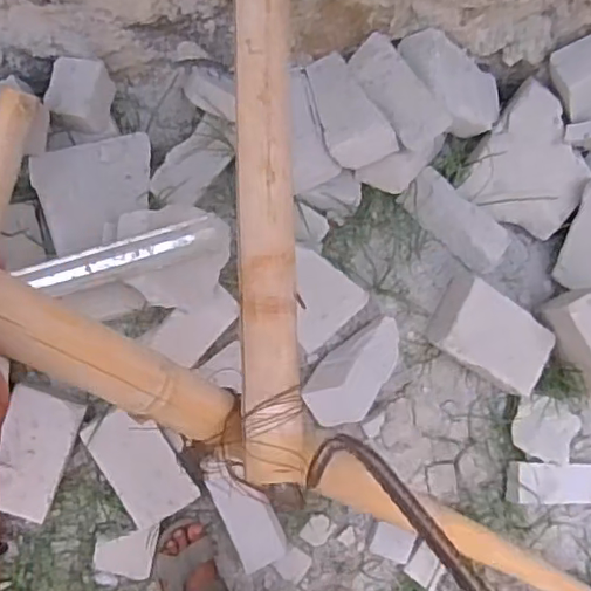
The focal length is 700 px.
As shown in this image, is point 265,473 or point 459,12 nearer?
point 265,473

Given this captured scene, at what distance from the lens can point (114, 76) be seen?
1180 millimetres

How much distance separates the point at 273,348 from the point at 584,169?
89.4 centimetres

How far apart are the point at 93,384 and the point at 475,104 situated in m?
0.937

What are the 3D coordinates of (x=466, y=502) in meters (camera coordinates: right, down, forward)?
(0.317, 0.390, 1.334)

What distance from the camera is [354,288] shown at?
1.192 metres

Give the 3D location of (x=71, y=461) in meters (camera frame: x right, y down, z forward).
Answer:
(-0.390, 0.288, 1.192)

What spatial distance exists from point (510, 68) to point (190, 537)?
3.219ft

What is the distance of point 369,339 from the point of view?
123.3 centimetres

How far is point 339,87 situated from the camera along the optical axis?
1151 mm

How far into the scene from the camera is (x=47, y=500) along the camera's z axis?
1105 mm

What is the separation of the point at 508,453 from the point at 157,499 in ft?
2.124

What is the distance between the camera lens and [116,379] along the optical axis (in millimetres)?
488

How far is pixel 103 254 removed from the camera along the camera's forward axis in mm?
1029

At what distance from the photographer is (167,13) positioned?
1.063 metres

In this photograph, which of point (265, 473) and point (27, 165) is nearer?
point (265, 473)

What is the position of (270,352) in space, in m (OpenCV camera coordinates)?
(-0.021, 0.046, 0.557)

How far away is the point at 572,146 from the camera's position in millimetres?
1231

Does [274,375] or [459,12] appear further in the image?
[459,12]

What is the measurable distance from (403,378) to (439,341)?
0.096 meters

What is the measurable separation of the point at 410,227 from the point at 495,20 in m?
0.368
